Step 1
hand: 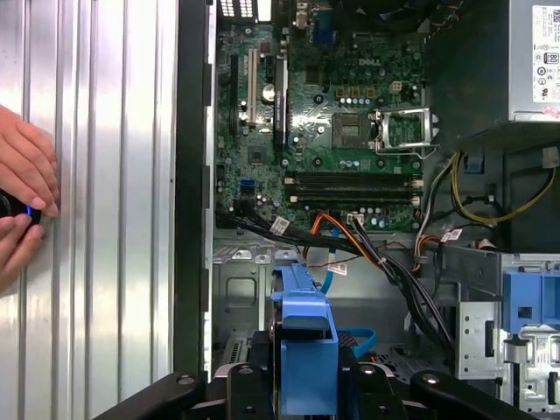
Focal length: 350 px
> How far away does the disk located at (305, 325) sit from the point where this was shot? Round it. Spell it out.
Five inches
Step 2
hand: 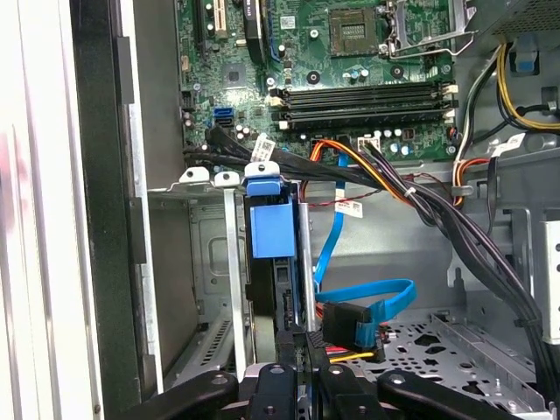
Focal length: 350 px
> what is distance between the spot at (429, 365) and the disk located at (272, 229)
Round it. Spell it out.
Six inches
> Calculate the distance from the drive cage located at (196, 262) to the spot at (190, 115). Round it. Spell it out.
Five inches
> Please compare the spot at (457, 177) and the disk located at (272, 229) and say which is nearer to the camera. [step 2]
The disk located at (272, 229)
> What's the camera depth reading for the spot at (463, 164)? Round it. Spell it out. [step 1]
Seventeen inches
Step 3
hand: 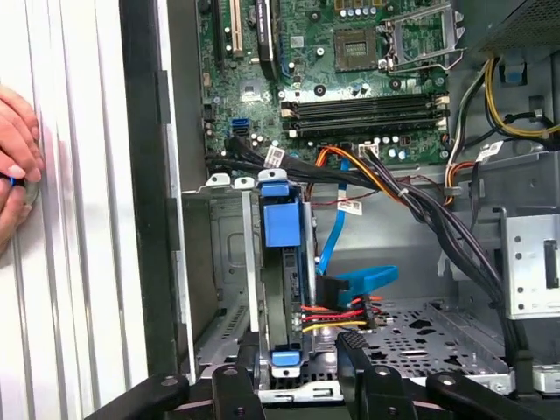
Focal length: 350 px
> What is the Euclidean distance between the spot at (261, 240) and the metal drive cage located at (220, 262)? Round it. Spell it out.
Six inches
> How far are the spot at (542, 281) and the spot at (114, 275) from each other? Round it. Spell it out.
Fifteen inches
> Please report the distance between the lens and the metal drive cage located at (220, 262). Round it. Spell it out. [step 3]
Fifteen inches
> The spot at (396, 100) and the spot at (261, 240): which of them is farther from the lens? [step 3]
The spot at (396, 100)
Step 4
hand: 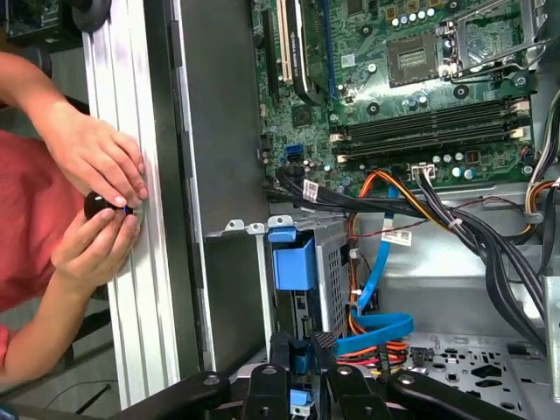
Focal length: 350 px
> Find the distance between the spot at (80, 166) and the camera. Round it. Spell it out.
Seventeen inches
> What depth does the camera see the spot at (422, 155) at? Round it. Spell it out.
Twelve inches
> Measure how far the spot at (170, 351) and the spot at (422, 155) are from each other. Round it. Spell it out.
Sixteen inches
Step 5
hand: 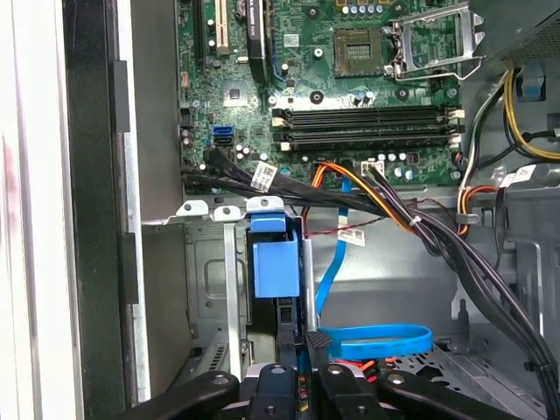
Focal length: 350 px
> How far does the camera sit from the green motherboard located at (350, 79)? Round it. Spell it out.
Twelve inches
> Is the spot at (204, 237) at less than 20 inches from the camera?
Yes
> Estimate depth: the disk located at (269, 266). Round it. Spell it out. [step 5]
Six inches
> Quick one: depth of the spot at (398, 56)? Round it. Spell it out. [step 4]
Thirteen inches
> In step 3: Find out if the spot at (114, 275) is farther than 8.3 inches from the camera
Yes
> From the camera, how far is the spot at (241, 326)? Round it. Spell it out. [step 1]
Seventeen inches
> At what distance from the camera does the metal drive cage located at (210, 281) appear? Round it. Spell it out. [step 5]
Twelve inches
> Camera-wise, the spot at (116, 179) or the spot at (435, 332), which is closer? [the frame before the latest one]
The spot at (435, 332)
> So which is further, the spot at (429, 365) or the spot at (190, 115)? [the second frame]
The spot at (190, 115)
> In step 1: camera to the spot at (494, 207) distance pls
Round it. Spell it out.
Seventeen inches
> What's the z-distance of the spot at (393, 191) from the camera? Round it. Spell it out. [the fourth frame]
Twelve inches
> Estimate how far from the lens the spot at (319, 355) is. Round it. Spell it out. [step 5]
Five inches
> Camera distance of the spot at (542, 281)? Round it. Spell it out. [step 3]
Eight inches
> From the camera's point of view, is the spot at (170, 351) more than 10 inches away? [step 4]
Yes
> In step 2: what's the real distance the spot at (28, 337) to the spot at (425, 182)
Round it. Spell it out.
Sixteen inches
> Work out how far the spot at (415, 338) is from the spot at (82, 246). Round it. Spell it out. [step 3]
Fourteen inches
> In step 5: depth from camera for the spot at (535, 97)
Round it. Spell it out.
Twelve inches
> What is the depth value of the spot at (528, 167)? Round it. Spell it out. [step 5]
Nine inches
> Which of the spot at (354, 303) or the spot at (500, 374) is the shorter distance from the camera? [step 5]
The spot at (500, 374)
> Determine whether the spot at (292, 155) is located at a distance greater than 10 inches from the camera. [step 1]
Yes
